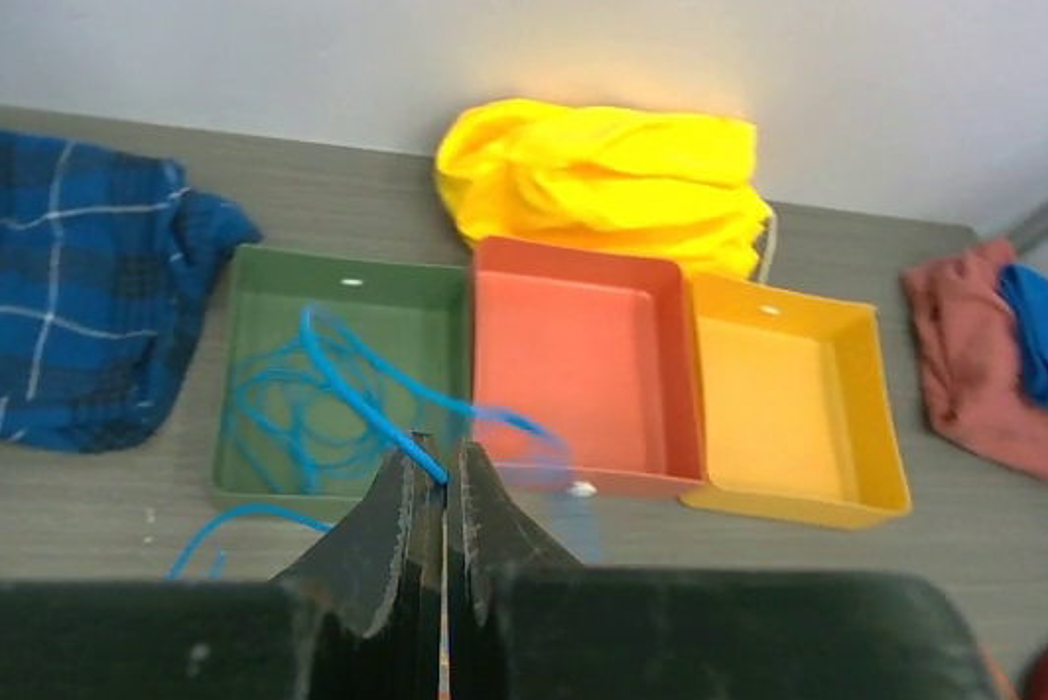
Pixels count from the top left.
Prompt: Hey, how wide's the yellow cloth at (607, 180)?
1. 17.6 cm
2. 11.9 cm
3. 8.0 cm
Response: 2

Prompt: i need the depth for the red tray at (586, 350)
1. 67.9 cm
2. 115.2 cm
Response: 1

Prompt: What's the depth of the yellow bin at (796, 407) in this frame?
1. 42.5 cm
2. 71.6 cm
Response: 2

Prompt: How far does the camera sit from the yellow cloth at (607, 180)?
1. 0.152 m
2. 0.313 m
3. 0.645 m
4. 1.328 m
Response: 3

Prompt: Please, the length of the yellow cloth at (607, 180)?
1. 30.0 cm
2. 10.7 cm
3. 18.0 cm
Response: 1

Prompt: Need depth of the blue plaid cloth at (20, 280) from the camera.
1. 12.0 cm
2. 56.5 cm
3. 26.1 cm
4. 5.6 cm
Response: 2

